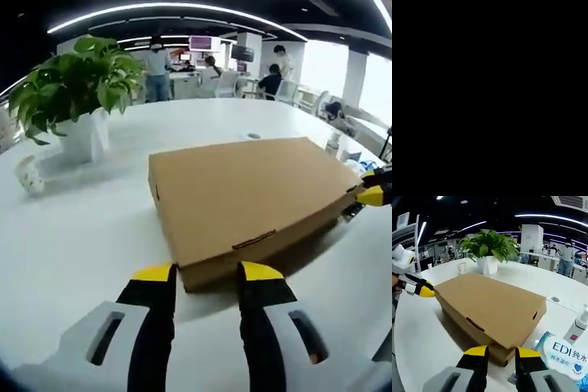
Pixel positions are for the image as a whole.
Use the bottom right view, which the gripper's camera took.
Point (479,268) or the round-lidded wipes pack at (569,359): which one is farther away from the camera? Use a full sentence.
Of point (479,268) and the round-lidded wipes pack at (569,359), the one with the larger depth is point (479,268).

In this picture, how far from the camera is point (531,288)? Answer in inches. Use a full sentence.
The z-distance from the camera to point (531,288) is 17.1 inches.

What's the camera's distance to point (490,305)? Answer in inches. Use a full sentence.
From the lens, point (490,305) is about 6.4 inches away.

Depth to point (509,341), please. Answer in inches. Use a full sentence.
From where the picture was taken, point (509,341) is about 3.9 inches away.

Between point (554,287) and point (529,270), what's closest to the camera? Use a full sentence.
Checking point (554,287) against point (529,270), the one with less depth is point (554,287).

